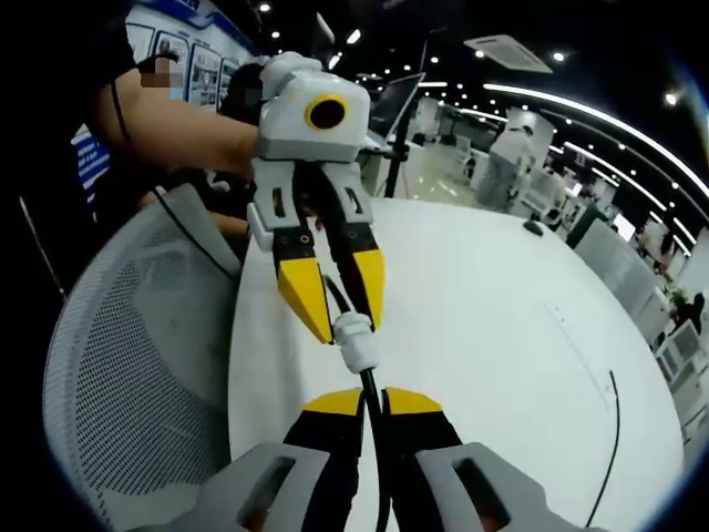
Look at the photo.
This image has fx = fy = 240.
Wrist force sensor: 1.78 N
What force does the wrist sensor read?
1.78 N
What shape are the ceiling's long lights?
They look like long, thin strips, curved in this view.
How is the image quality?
It is a wide fisheye view with dark corners, a bright tabletop and a slightly soft background.
Guess how far point [365, 108] is from the lens. (in millimeters)
135 mm.
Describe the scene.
Two grippers with yellow tips are working over a white table, with a black cable and a white fitting between them. A grey mesh chair back and a person's arm are on the left. Behind is a large indoor space with a dark ceiling and bright strip lights.
Estimate the distance from the camera to the gland near [355, 340]. (in millimeters)
115 mm.
